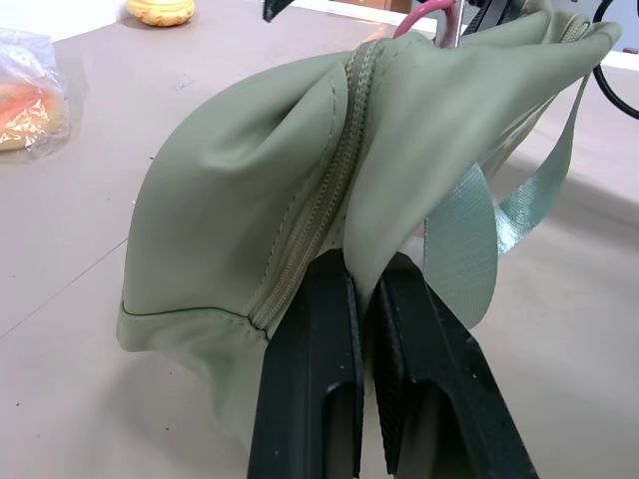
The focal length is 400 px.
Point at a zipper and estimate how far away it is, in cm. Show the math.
Pixel: (316, 219)
Endpoints: (267, 332), (379, 40)
Apparent size = √((379 - 267)² + (332 - 40)²) = 313 px
Physical size ≈ 8.0 cm
Depth = focal length × physical size / apparent size = 400 × 8.0 / 313 = 10.2 cm
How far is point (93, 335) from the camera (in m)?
0.213
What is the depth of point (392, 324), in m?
0.065
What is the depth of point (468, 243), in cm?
10.1
